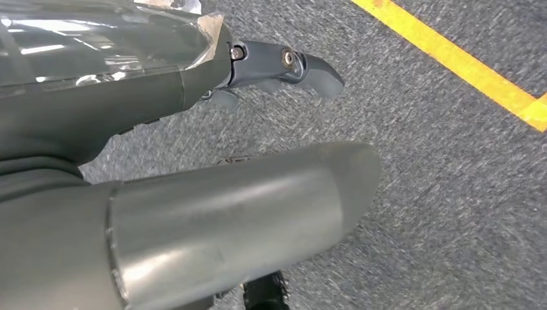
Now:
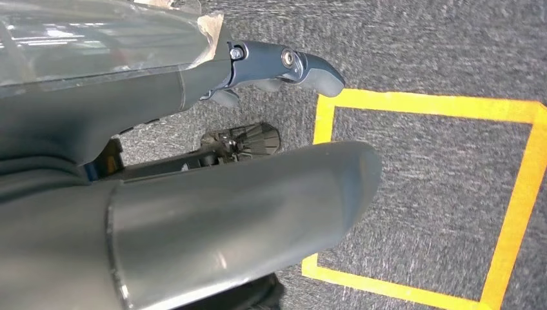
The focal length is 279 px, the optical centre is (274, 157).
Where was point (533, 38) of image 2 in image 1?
out of view
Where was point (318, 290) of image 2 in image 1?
out of view
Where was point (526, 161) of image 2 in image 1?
out of view
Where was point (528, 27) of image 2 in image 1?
out of view
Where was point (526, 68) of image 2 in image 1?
out of view
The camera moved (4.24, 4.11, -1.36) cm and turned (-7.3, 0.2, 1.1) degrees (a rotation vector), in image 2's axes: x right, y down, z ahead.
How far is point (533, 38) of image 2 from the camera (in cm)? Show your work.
In image 1: out of view, so can't triangulate
Depth by eye ~ 55.0 cm
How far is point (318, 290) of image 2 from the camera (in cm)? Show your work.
In image 1: out of view, so can't triangulate
Depth by eye ~ 75.7 cm
